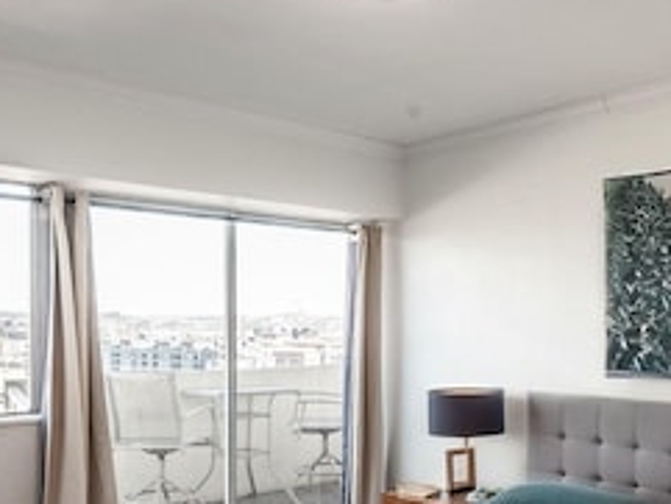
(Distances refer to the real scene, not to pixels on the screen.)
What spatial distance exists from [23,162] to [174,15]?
1.01 m

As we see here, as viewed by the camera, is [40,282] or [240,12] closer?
[240,12]

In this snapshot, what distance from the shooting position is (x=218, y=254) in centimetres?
428

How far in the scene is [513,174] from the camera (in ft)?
12.9

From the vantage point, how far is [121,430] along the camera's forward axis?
3.90 metres

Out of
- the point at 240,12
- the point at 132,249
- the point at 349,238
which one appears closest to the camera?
the point at 240,12

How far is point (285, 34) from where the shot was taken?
288 cm

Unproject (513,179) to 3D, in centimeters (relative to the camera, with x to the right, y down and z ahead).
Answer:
(96, -37, 393)

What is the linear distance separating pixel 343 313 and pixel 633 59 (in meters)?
2.36

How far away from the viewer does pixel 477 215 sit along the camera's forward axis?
4.12 meters

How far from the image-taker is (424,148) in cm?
448

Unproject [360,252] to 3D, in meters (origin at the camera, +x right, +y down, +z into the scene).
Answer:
(0.18, 0.02, 4.59)

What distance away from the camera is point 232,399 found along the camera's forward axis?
427cm

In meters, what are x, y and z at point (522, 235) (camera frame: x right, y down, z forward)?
(1.00, -0.07, 3.86)

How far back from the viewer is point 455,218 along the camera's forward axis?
167 inches

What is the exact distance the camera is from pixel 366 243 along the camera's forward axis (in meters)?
4.59

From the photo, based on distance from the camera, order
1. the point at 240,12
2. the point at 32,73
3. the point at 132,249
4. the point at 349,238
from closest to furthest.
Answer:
the point at 240,12 < the point at 32,73 < the point at 132,249 < the point at 349,238

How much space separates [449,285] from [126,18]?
2.26m

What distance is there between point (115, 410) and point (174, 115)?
151 cm

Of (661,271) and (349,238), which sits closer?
(661,271)

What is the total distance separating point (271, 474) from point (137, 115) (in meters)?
2.24

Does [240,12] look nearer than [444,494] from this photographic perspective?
Yes

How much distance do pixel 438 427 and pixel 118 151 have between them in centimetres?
198
